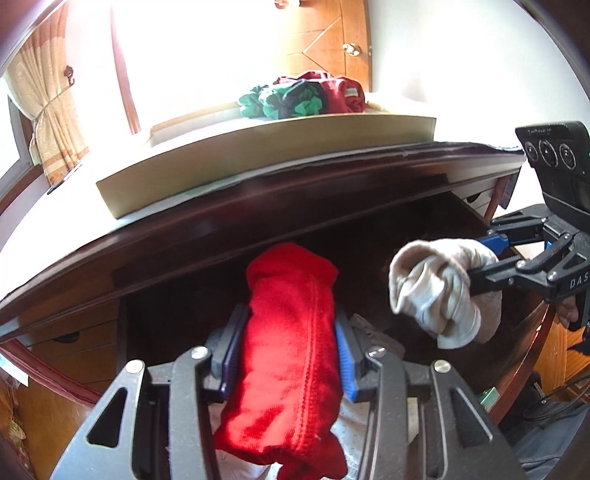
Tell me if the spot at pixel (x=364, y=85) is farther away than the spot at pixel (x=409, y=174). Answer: Yes
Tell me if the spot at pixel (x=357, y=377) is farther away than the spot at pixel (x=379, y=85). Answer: No
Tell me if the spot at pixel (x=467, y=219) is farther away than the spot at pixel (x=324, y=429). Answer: Yes
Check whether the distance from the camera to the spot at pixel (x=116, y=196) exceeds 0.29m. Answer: No
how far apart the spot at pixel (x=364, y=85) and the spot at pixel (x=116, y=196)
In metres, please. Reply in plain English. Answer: The distance from the spot at pixel (x=364, y=85) to the spot at pixel (x=116, y=196) is 1.204m.
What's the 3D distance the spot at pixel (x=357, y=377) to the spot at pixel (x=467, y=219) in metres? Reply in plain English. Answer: As the crow flies, the spot at pixel (x=357, y=377) to the spot at pixel (x=467, y=219) is 0.330m.
